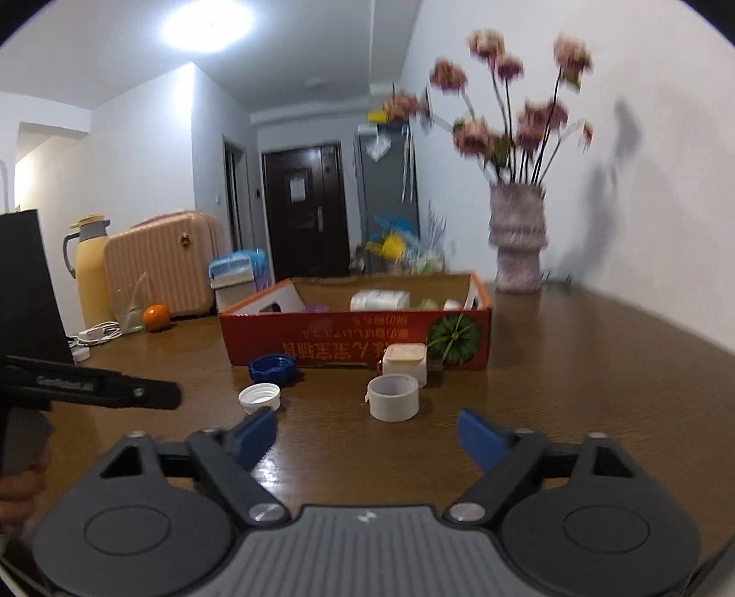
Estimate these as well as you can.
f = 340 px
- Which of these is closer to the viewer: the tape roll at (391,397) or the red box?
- the tape roll
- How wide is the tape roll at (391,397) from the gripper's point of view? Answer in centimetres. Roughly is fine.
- about 5 centimeters
